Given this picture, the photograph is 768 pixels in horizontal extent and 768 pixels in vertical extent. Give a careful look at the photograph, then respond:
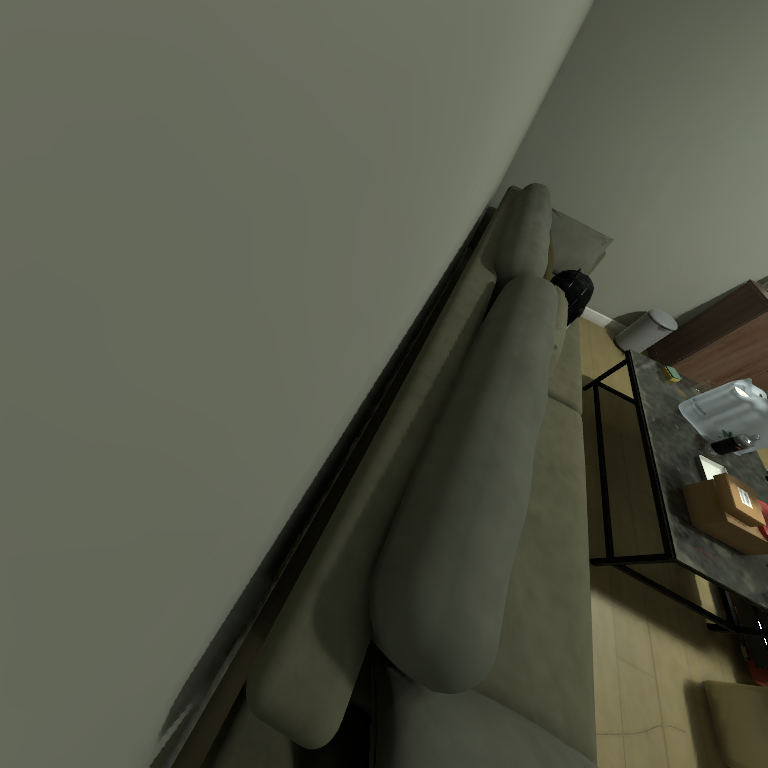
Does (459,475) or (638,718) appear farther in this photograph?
(638,718)

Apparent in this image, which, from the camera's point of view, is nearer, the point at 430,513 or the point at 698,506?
the point at 430,513

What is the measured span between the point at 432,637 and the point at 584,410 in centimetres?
214.1

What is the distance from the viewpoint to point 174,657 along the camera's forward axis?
0.937 ft

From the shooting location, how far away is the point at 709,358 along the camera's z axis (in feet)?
7.325

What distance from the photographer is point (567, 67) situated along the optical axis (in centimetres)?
179.8

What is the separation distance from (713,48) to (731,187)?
803mm

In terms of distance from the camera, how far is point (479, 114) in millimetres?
337

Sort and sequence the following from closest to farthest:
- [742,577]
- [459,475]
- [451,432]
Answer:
[459,475]
[451,432]
[742,577]

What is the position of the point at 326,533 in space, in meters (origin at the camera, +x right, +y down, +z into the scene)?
(-0.105, 0.274, 0.508)

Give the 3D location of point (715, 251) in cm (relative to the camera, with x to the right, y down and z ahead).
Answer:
(250.7, -100.2, 209.5)

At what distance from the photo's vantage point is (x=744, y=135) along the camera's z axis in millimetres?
1702

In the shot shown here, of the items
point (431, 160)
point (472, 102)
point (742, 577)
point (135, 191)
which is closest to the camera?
point (135, 191)

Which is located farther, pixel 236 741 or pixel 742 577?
pixel 742 577

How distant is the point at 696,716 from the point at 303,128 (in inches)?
86.30

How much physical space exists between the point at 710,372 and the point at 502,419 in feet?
9.787

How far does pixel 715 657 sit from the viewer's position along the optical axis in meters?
1.271

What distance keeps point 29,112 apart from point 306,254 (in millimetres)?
98

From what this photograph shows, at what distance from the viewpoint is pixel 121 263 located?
66 millimetres

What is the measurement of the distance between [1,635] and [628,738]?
187.0cm

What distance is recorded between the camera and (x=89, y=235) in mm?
58

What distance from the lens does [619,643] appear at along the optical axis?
47.38 inches

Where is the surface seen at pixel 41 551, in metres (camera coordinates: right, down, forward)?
(-0.105, 0.051, 0.085)
